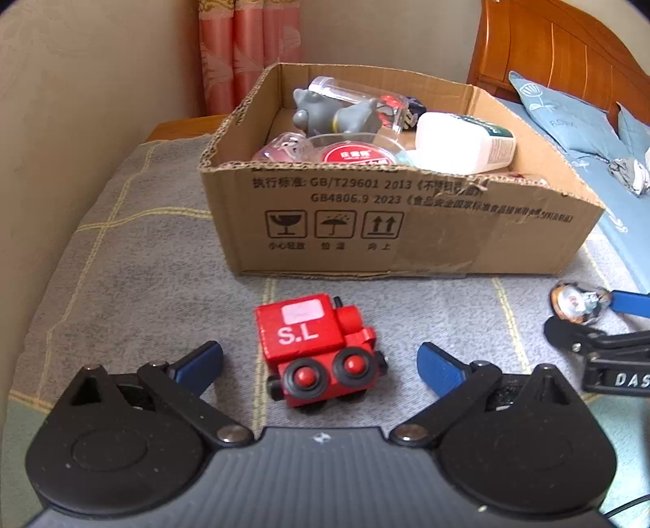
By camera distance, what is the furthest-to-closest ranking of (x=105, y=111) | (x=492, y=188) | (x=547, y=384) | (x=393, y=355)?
(x=105, y=111) → (x=393, y=355) → (x=492, y=188) → (x=547, y=384)

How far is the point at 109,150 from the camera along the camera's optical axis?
0.854 feet

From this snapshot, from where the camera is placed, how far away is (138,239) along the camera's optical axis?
0.632ft

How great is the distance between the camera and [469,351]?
0.509 feet

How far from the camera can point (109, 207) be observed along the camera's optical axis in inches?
8.52

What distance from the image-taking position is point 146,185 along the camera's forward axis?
9.15 inches

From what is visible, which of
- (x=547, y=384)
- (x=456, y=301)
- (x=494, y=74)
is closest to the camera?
(x=547, y=384)

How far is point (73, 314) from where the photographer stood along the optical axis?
0.152 m

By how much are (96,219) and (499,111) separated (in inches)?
16.25

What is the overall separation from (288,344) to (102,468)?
9.3 cm

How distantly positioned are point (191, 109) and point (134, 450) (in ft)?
2.029

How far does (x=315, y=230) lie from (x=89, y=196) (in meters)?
0.251

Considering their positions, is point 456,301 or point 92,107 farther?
point 92,107

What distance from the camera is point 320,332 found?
13.0 cm

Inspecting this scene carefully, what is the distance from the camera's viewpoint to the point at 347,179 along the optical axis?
127 mm

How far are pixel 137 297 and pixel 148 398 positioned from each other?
10.2cm

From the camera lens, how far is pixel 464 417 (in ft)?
0.220

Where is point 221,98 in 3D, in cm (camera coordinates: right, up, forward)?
(-19.3, 33.7, 49.1)

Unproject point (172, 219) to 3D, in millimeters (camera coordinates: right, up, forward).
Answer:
(-111, 40, 204)

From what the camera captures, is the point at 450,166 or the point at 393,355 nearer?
the point at 393,355

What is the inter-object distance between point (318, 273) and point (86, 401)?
139mm

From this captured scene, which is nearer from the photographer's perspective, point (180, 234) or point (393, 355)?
point (393, 355)

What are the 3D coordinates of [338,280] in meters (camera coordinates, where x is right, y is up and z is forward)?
(0.010, -0.005, 0.182)
